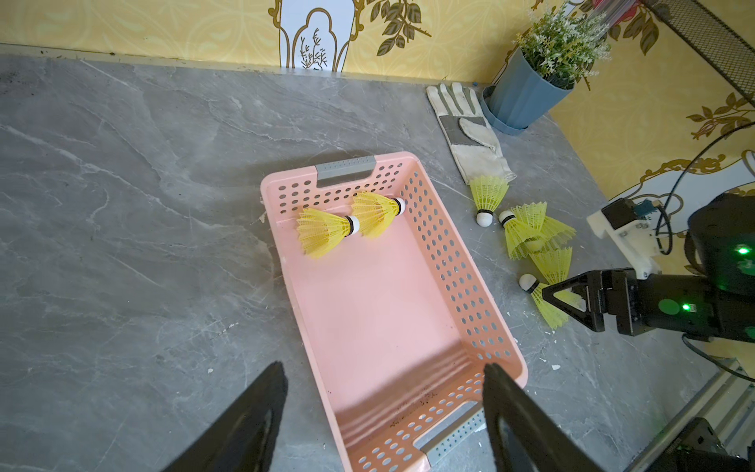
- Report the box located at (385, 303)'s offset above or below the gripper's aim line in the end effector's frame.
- down: 155 millimetres
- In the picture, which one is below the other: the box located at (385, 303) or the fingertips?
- the fingertips
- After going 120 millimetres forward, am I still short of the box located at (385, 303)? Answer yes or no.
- yes
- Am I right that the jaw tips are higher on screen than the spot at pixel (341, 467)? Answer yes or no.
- yes
